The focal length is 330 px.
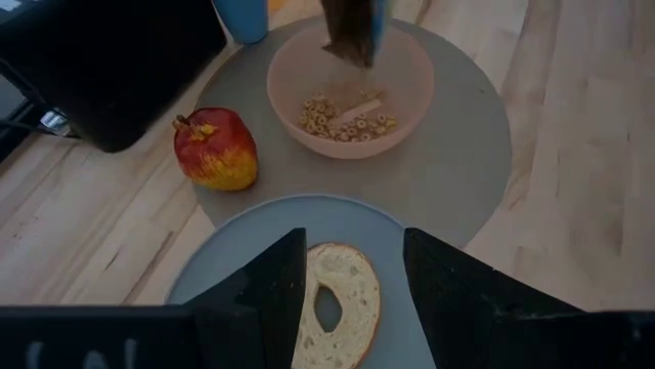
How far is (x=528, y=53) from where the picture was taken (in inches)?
18.06

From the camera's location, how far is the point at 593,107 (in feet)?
1.365

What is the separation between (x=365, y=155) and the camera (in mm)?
350

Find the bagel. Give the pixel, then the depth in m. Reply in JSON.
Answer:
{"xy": [336, 302], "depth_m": 0.300}

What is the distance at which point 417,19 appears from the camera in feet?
1.613

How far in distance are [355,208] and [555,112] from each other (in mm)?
289

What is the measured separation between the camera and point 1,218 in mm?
349

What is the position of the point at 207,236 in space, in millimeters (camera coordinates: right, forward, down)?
(-126, 340, 50)

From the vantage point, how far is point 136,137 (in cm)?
39.8

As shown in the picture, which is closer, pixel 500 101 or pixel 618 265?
pixel 618 265

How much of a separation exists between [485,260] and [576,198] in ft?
0.439

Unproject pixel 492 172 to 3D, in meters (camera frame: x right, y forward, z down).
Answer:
(0.184, 0.373, -0.017)

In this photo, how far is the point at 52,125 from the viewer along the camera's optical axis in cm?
37.7

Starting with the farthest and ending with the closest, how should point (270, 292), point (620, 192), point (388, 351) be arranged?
point (620, 192)
point (388, 351)
point (270, 292)

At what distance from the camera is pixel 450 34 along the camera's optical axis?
47.7cm

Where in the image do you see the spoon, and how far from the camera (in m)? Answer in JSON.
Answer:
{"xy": [362, 108], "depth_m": 0.407}

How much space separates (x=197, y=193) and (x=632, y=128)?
52.4 centimetres

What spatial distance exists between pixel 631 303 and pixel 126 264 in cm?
49.1

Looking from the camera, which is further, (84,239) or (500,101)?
(500,101)
